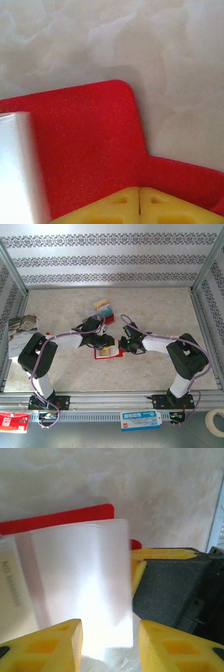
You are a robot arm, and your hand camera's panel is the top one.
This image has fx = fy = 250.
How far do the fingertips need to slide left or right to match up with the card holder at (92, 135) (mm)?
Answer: Left: 18 mm.
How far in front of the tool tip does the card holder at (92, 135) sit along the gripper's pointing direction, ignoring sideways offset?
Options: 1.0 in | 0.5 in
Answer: 0.5 in
